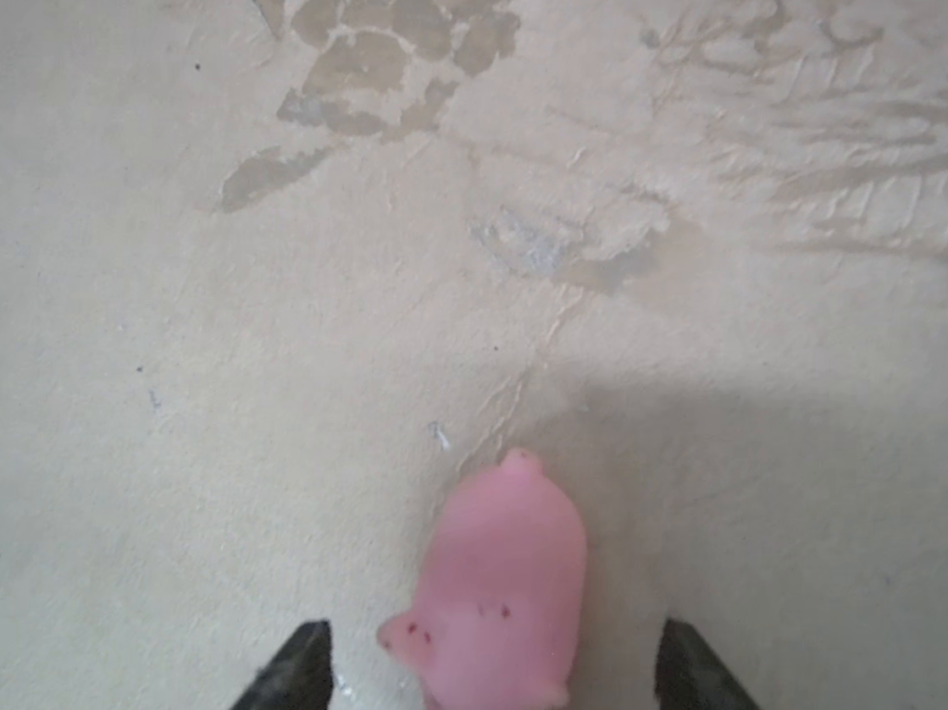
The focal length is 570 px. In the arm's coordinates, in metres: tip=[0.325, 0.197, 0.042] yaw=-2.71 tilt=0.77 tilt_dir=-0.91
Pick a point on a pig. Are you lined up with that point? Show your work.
Pig: at (484, 636)
Going straight down, the gripper lands at: (488, 665)
Offset right in the picture ≈ 0.000 m
Offset up in the picture ≈ 0.004 m
Picture right, in the arm's axes = (cos(yaw), sin(yaw)) = (cos(-2.71), sin(-2.71)) = (-0.908, -0.418)
Picture up, in the arm's axes = (-sin(yaw), cos(yaw)) = (0.418, -0.908)
Move = offset right × picture right + offset up × picture up = 0.000 × (-0.908, -0.418) + 0.004 × (0.418, -0.908) = (0.002, -0.004) m
Goal = tip + move = (0.325, 0.197) + (0.002, -0.004) = (0.327, 0.193) m
Length of the move = √(0.002² + (-0.004)²) = 0.004 m
Lined up (within 0.02 m)? 0.004 < 0.02, so yes
